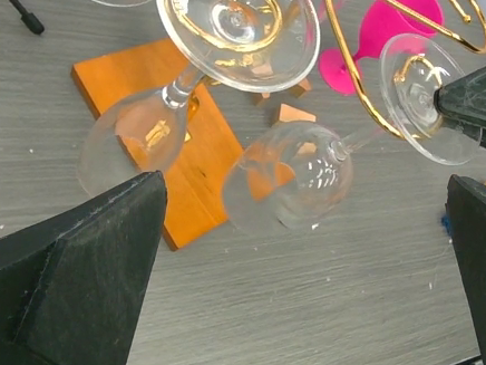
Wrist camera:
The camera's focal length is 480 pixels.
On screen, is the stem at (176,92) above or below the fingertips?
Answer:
above
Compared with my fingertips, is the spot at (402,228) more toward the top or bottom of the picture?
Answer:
bottom
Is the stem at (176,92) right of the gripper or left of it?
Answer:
left
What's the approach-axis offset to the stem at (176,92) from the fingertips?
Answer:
9 cm
